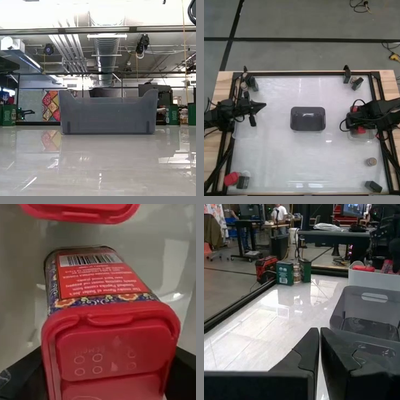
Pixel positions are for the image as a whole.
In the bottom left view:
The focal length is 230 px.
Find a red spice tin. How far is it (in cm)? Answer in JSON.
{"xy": [107, 357], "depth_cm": 8.4}
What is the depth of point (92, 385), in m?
0.089
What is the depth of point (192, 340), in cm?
18.1
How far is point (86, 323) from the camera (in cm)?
7.8
